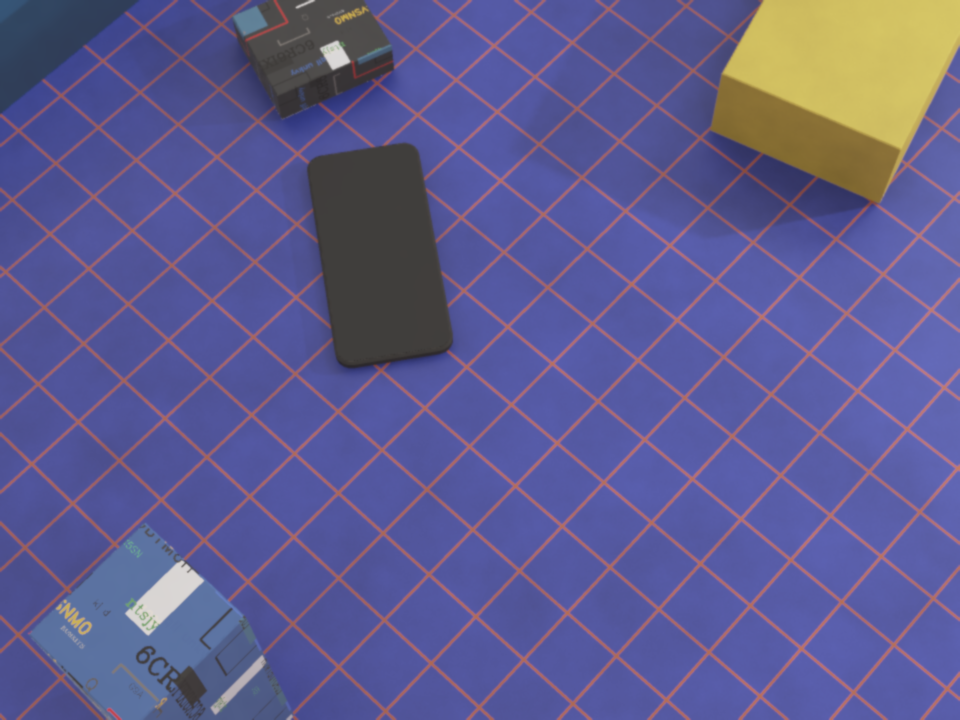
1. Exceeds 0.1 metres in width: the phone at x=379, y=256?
no
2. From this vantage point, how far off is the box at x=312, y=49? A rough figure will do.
Looking through the camera, the box at x=312, y=49 is about 1.11 metres away.
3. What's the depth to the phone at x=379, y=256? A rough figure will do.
In this image, the depth of the phone at x=379, y=256 is roughly 1.07 metres.
